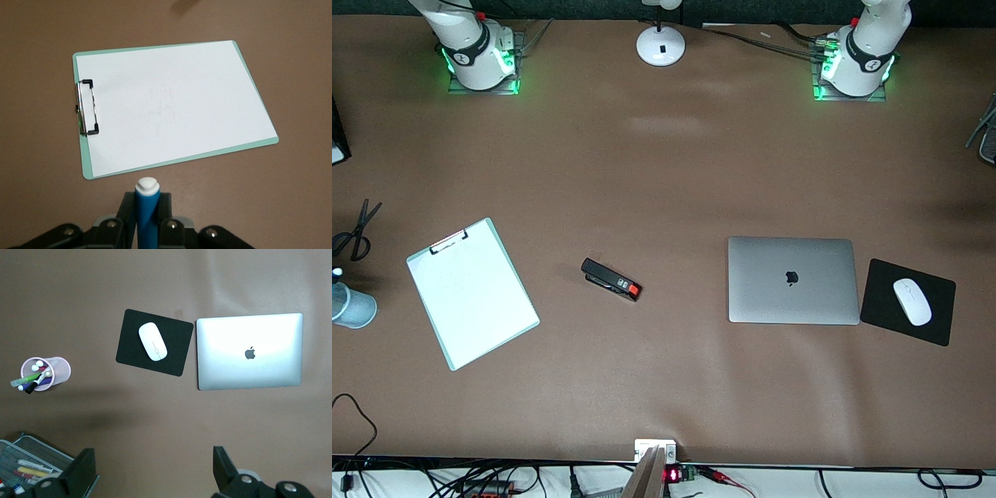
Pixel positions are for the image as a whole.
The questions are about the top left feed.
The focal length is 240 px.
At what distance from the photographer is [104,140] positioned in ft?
1.131

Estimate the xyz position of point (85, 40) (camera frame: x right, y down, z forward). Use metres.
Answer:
(-0.144, -0.152, 0.422)

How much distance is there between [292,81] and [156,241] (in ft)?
1.372

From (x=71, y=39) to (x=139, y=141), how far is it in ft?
0.752

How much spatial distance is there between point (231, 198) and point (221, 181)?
26 millimetres

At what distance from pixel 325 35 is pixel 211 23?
0.262 m

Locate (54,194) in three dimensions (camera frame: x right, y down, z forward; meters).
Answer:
(-0.144, 0.091, 0.306)

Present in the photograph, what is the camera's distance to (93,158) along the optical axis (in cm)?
33.1

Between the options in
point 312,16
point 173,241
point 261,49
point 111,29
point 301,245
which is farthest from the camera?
point 312,16

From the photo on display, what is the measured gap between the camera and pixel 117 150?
13.44 inches

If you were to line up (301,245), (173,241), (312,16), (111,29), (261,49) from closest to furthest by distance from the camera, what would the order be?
(173,241) < (301,245) < (111,29) < (261,49) < (312,16)

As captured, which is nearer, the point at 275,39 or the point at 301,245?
the point at 301,245

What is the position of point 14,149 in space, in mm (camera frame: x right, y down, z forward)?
(-208, 34, 324)

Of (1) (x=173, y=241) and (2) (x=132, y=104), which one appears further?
(2) (x=132, y=104)

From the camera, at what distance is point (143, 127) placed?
36.3cm

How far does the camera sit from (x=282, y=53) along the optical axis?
18.87 inches

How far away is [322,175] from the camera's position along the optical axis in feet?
1.227

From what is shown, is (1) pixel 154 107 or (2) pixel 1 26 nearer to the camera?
(1) pixel 154 107

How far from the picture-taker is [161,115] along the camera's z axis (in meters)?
0.375

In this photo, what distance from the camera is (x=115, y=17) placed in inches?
17.94

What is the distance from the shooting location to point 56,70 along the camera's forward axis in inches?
15.18

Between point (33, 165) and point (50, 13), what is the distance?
291 mm

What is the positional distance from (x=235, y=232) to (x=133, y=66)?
30.2cm
